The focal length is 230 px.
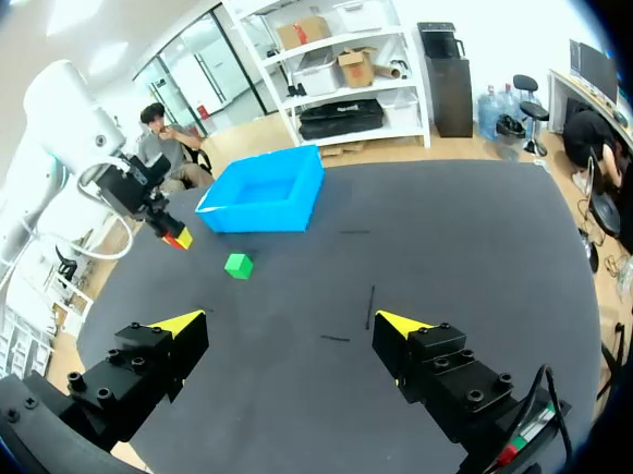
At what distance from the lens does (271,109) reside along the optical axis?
3.32 meters

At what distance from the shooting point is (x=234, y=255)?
1.184 ft

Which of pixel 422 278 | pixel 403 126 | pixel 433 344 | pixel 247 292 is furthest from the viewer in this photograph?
pixel 403 126

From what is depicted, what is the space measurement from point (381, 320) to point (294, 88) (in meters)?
1.97

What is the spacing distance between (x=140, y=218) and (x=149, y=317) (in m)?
0.23

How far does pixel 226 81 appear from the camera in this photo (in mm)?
2967

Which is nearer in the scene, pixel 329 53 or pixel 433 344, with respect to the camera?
pixel 433 344

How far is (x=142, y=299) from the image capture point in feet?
1.34

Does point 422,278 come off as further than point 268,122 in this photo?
No

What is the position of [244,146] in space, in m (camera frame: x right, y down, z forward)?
(-0.916, -1.178, 2.730)

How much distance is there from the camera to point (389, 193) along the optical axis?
1.246 ft

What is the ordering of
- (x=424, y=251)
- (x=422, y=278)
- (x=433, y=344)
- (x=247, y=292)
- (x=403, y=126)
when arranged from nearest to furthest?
(x=433, y=344), (x=422, y=278), (x=424, y=251), (x=247, y=292), (x=403, y=126)

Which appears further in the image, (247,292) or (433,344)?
(247,292)

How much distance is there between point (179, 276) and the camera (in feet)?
1.37

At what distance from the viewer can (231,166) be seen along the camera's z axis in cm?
49.8

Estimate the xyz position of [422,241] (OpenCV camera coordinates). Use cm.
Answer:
(14.9, 0.6, 30.1)

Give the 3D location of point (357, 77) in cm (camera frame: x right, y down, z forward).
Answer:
(30.2, -106.9, 127.3)

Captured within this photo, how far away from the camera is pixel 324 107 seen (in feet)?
6.00

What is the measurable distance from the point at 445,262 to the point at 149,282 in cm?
59.3

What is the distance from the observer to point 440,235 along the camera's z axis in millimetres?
295

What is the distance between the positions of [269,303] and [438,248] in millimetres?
248

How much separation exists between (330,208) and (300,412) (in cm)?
31.9

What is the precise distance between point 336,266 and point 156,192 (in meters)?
0.29
